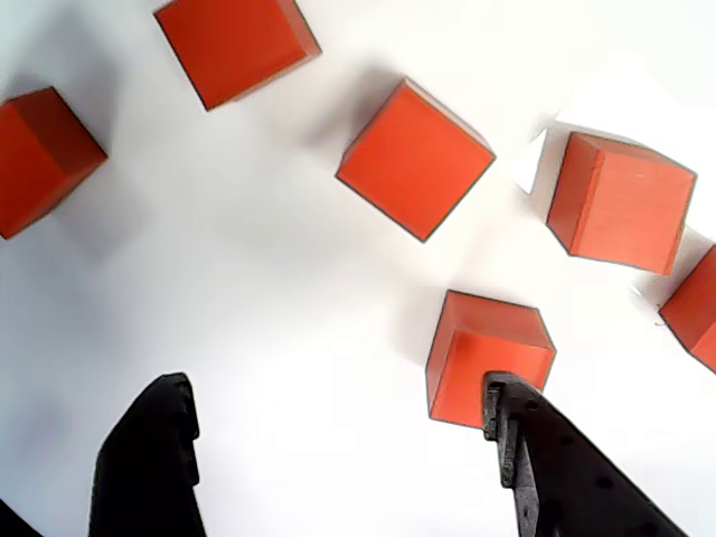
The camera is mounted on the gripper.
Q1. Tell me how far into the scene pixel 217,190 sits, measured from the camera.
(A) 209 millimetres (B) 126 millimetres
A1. B

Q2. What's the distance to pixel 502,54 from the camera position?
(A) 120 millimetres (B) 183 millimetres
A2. A

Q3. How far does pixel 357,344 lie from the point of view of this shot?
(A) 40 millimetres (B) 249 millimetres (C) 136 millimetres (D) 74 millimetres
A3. C

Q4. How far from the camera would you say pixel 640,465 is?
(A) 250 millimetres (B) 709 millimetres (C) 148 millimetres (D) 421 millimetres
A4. C

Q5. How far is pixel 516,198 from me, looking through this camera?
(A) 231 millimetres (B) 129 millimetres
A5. B

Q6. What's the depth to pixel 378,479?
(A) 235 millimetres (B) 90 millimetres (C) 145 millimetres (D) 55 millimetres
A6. C

